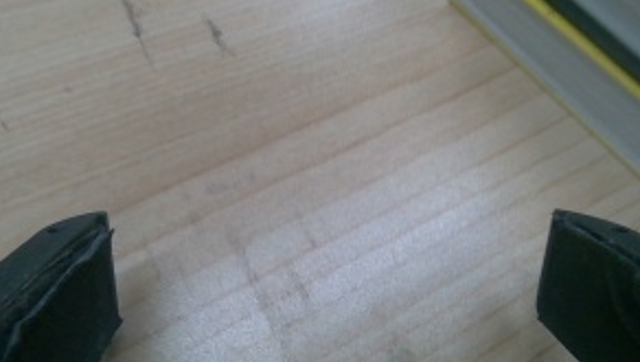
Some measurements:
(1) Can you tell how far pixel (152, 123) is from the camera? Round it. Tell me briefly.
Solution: Maybe 5 inches.
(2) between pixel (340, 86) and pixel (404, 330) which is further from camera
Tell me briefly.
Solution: Probably pixel (340, 86).
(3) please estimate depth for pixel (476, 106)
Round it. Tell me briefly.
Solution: 5 inches from the camera.
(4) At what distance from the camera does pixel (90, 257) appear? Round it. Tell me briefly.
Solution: 3 inches or so.
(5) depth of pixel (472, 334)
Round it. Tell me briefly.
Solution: Around 4 inches.
